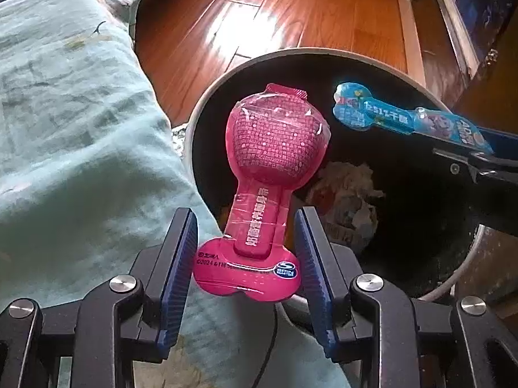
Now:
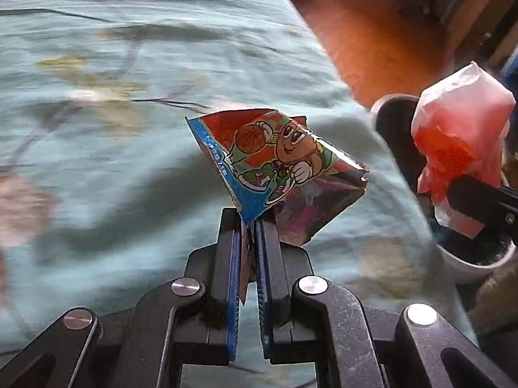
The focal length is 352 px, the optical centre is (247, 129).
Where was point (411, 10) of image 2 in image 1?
out of view
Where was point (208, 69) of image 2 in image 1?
out of view
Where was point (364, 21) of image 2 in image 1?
out of view
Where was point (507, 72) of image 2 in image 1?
out of view
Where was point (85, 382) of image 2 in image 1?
on the gripper
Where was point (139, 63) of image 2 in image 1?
out of view
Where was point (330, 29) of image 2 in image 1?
out of view
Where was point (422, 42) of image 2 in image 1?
out of view
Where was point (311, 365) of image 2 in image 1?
out of view
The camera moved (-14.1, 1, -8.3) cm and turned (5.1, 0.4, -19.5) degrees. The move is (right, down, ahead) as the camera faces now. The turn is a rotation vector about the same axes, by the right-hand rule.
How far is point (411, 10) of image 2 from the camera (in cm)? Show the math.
Match in image 1: out of view, so can't triangulate
Depth ≈ 200.7 cm
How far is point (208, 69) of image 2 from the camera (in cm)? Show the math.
Match in image 1: out of view, so can't triangulate
Depth ≈ 24.6 cm
